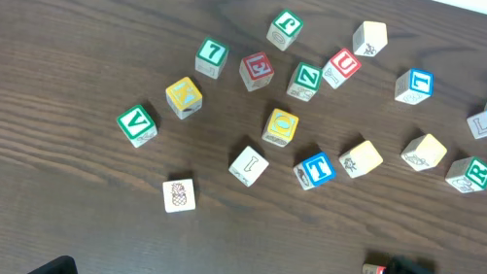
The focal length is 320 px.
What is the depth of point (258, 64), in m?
0.36
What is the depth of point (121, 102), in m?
0.37
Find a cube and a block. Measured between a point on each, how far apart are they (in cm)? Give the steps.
Cube: at (138, 125), depth ≈ 33.2 cm
Block: at (183, 94), depth ≈ 34.6 cm
Offset in the image plane ≈ 5.7 cm
Depth offset = 34.6 − 33.2 = 1.4 cm
Total distance = √(offset in the image plane² + depth offset²) = √(5.7² + 1.4²) = 5.9 cm
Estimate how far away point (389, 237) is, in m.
0.37
